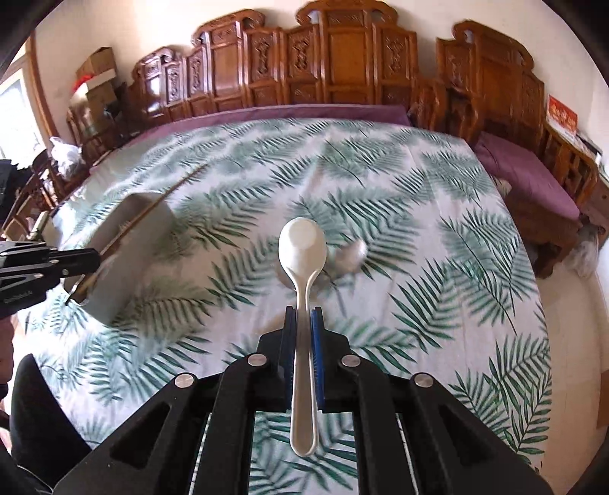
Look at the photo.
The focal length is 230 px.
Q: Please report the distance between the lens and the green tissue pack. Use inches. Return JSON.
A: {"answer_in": null}
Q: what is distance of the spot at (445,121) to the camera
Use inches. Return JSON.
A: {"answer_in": 19.9}
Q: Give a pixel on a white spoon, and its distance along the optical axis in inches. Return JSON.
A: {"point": [303, 248], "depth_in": 5.7}
